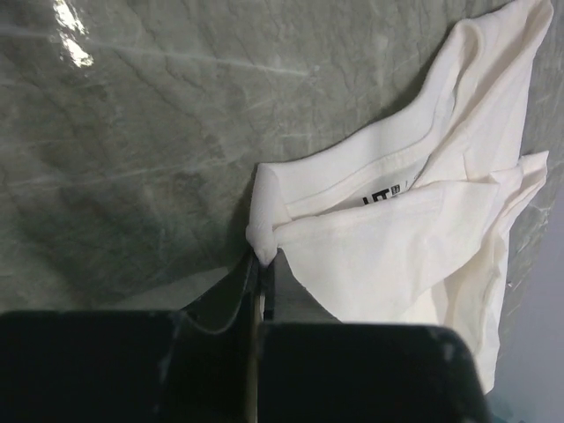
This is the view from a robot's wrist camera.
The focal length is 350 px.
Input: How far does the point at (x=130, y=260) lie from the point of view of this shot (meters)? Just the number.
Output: 0.119
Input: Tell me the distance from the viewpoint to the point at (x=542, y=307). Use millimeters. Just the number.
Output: 553
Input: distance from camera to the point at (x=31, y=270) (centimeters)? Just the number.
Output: 10.1
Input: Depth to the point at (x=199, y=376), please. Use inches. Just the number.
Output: 1.9
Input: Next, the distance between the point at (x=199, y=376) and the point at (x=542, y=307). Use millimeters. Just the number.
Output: 679
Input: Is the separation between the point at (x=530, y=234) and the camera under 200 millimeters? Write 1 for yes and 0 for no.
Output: 0
